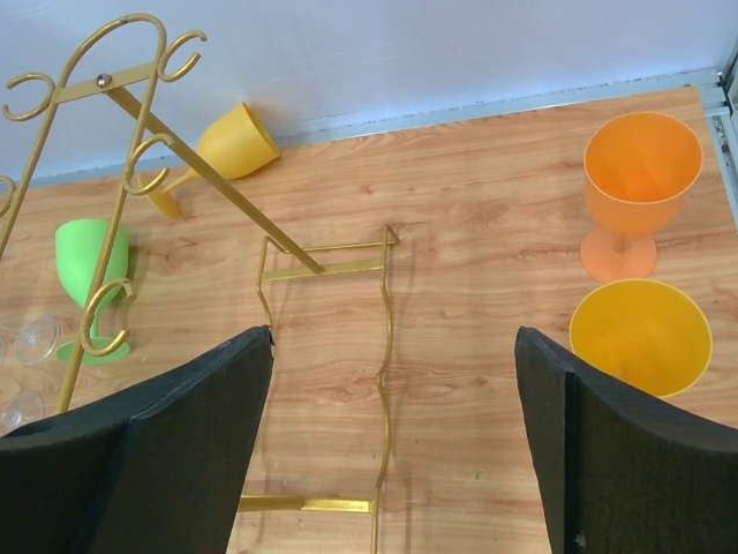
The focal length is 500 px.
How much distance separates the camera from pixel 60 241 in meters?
0.653

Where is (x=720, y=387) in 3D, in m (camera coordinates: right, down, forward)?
(0.314, 0.099, 0.415)

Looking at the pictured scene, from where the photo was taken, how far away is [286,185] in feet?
2.212

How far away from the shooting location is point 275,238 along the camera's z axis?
18.57 inches

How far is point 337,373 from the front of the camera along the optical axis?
0.543 m

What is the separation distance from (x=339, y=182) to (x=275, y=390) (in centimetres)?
27.1

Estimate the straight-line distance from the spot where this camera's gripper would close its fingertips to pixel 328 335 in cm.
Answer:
42.2

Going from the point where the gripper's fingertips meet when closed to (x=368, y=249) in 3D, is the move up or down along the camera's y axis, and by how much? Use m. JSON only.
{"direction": "up", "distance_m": 0.051}

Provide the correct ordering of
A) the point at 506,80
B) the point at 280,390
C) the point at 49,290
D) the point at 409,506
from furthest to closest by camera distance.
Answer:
the point at 49,290 > the point at 506,80 > the point at 280,390 > the point at 409,506

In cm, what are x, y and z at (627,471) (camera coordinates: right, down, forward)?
(3.8, 2.9, 7.0)

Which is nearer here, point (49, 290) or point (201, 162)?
point (201, 162)

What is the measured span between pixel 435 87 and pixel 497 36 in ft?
0.338

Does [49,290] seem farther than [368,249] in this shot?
Yes

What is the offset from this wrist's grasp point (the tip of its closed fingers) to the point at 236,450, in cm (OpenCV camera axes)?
(-3.9, 2.4, -2.4)

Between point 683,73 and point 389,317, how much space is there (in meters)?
0.462

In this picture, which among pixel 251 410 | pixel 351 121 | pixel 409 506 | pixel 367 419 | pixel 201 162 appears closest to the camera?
pixel 251 410

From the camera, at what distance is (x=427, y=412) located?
1.622 ft

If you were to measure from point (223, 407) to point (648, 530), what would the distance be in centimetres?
8.8

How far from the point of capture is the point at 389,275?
57.0 cm

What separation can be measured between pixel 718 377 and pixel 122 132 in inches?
31.81

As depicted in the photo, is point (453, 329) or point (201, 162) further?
point (453, 329)

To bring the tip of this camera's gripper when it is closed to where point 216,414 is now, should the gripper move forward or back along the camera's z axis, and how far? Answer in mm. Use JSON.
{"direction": "back", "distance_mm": 37}

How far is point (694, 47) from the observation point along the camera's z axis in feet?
1.765

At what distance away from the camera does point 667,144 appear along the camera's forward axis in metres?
0.371

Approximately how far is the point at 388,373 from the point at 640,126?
330mm

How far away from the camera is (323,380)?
0.545 m

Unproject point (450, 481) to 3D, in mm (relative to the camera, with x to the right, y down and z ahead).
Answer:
(77, 192, 461)
